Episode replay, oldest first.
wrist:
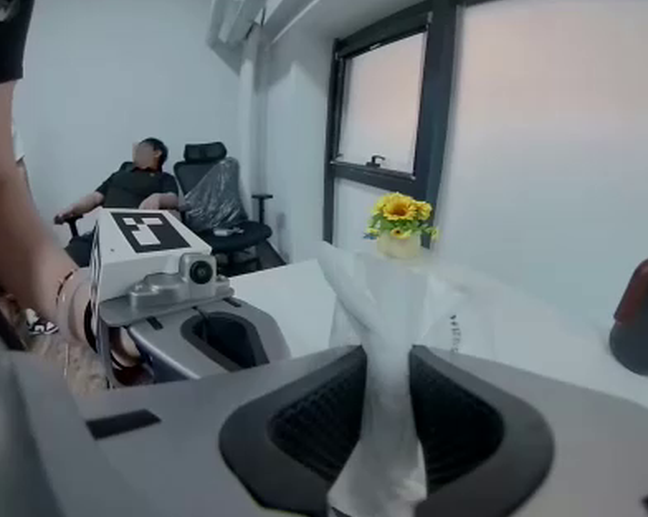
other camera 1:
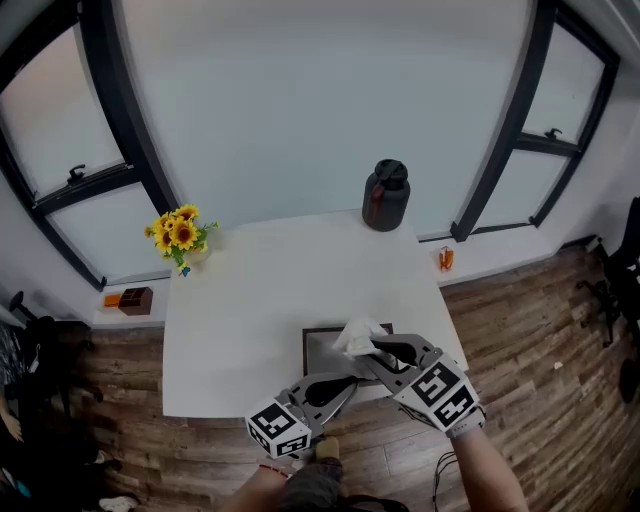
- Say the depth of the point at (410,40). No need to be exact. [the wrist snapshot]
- approx. 0.90 m
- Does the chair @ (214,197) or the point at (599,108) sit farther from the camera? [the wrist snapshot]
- the chair @ (214,197)
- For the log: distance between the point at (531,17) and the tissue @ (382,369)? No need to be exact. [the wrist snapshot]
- approx. 1.15 m
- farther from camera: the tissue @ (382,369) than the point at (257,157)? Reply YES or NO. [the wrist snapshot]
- NO
